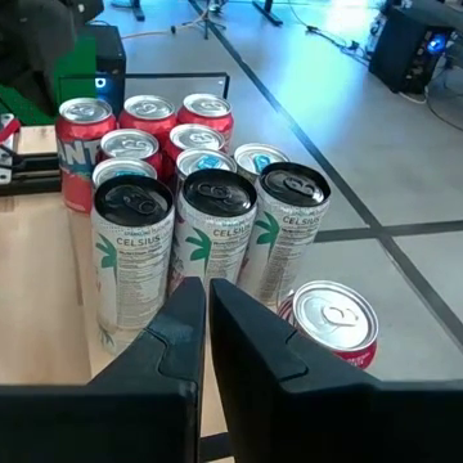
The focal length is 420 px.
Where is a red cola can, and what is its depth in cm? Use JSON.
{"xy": [324, 309], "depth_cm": 26.8}
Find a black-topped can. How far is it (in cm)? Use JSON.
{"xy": [216, 199], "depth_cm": 29.4}
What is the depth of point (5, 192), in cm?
57.6
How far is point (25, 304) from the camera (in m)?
0.452
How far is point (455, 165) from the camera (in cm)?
238.9
